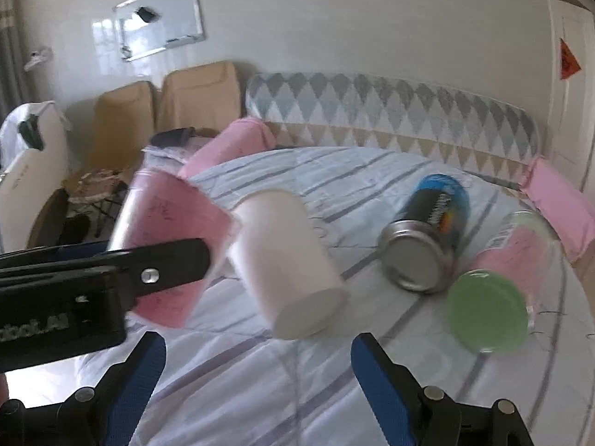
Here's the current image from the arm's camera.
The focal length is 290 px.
If the image were flipped top-to-bottom, would the white paper cup at column 279, row 257 lie to the left or right of the pink plastic cup at column 163, row 207?

right

If the white paper cup at column 279, row 257 shifted slightly right in the frame, would the horizontal distance between the white paper cup at column 279, row 257 and the pink plastic cup at column 163, row 207 shrink?

no

